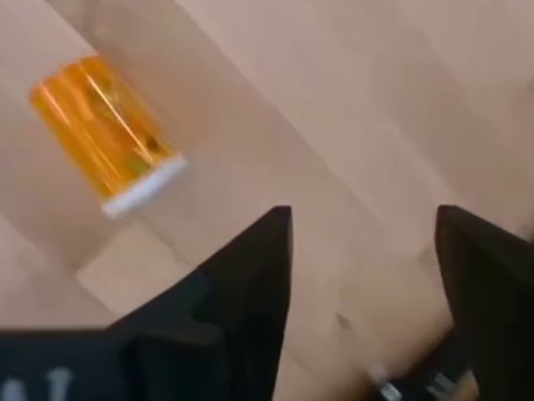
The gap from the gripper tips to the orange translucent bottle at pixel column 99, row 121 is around 156 mm.
